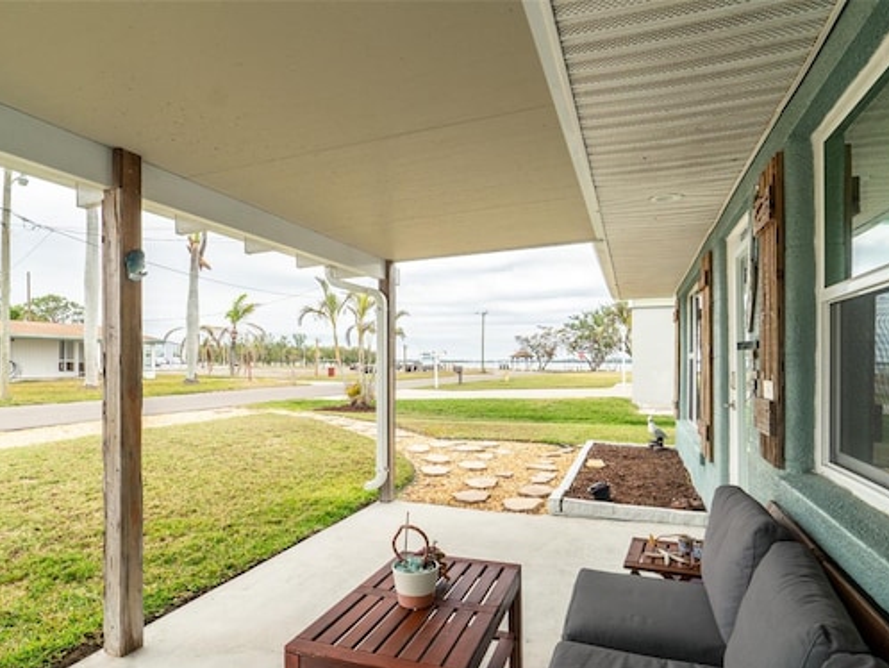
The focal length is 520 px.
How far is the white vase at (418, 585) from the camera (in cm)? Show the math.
Endpoints: (412, 562), (412, 610)
Physical size ≈ 20.1 cm
Size in the image = 610 − 562 = 48 px
Depth = focal length × physical size ÷ size in the image = 520 × 20.1 ÷ 48 = 217.8 cm
